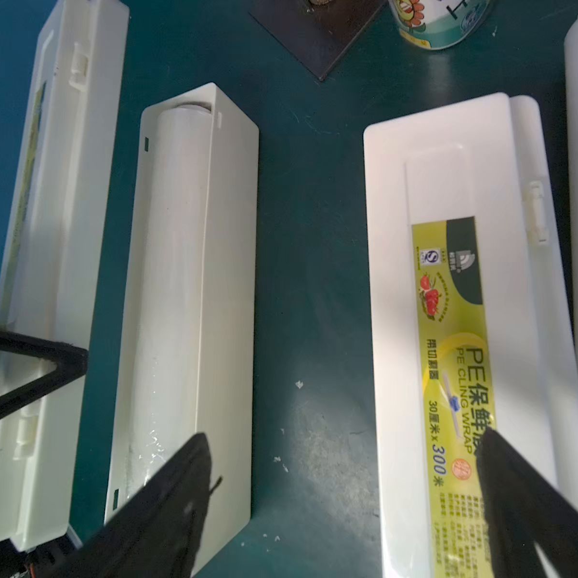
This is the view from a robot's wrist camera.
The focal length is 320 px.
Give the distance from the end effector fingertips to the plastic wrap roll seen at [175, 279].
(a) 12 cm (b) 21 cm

b

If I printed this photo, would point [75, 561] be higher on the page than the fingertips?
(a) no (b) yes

a

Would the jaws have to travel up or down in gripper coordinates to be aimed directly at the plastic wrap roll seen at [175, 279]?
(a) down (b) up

a

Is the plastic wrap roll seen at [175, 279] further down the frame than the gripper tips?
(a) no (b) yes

a

